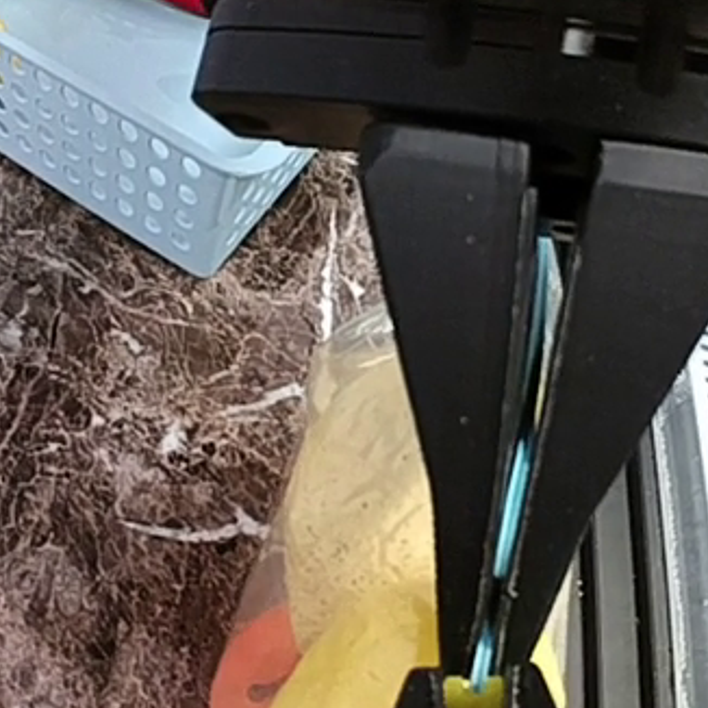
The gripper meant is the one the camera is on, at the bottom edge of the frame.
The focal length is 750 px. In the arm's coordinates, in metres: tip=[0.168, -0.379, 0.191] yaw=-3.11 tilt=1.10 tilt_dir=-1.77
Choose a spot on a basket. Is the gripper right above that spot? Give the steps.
Basket: pixel (74, 90)
Going straight down, the gripper lands at: (477, 695)
Offset right in the image ≈ -0.115 m
Offset up in the image ≈ 0.196 m
Image right, in the arm's axes = (cos(yaw), sin(yaw)) = (cos(-3.11), sin(-3.11)) = (-1.000, -0.032)
Image up, in the arm's axes = (-sin(yaw), cos(yaw)) = (0.032, -1.000)
Move = offset right * image right + offset up * image up = -0.115 * (-1.000, -0.032) + 0.196 * (0.032, -1.000) = (0.121, -0.192) m
Goal = tip + move = (0.168, -0.379) + (0.121, -0.192) = (0.289, -0.571) m
Distance to move = sqrt(0.121^2 + (-0.192)^2) = 0.227 m
Lined up (within 0.02 m)? 0.227 >= 0.02, so no
